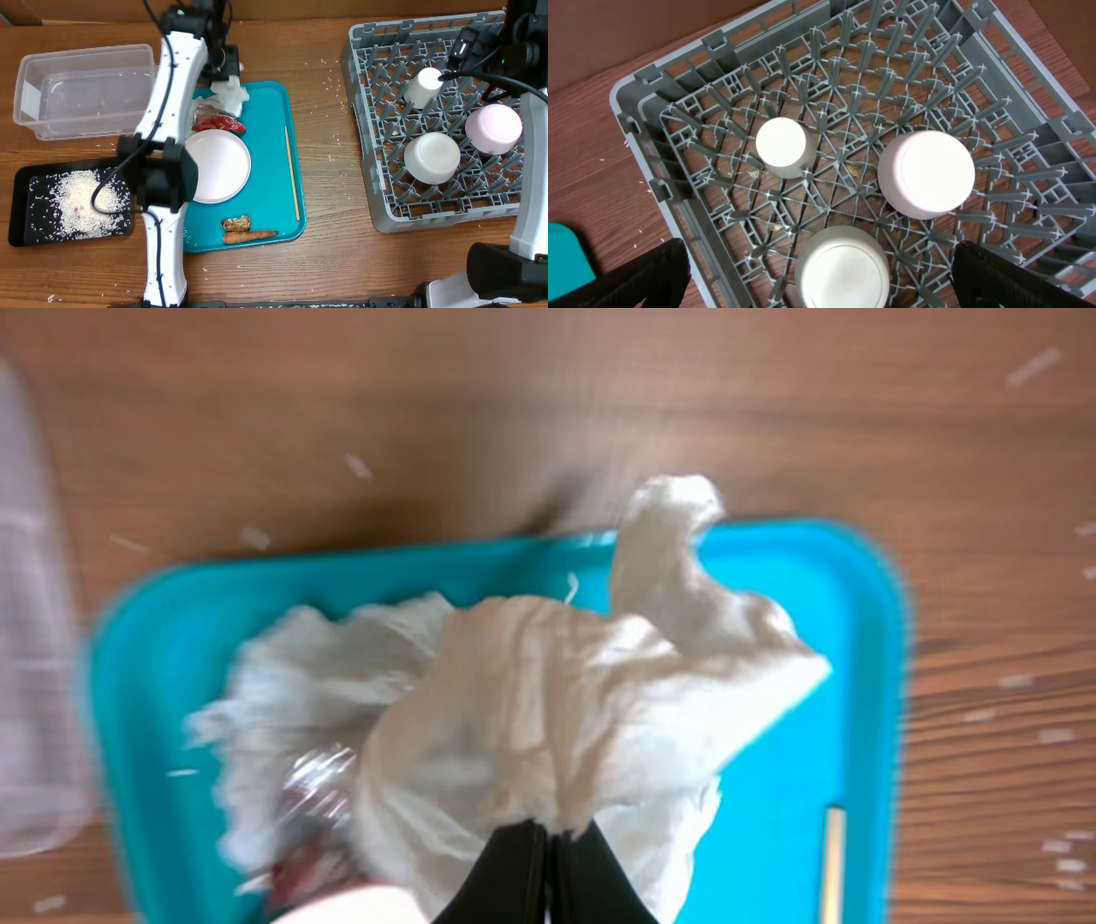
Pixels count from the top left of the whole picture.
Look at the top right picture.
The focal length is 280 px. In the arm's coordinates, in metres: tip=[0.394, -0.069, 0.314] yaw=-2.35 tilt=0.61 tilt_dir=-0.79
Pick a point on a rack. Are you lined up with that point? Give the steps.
Rack: at (642, 94)
Where the gripper would land if lowered straight down: (819, 215)
Error right in the image ≈ -0.240 m
Error up in the image ≈ 0.159 m
Image right, in the arm's axes = (cos(yaw), sin(yaw)) = (cos(-2.35), sin(-2.35)) = (-0.703, -0.711)
Image up, in the arm's axes = (-sin(yaw), cos(yaw)) = (0.711, -0.703)
Move = error right × image right + error up × image up = -0.240 × (-0.703, -0.711) + 0.159 × (0.711, -0.703) = (0.282, 0.059) m
Target = tip + move = (0.394, -0.069) + (0.282, 0.059) = (0.676, -0.010) m
Length of the move = √(0.282² + 0.059²) = 0.288 m
Lined up (within 0.02 m)? 0.288 ≥ 0.02, so no
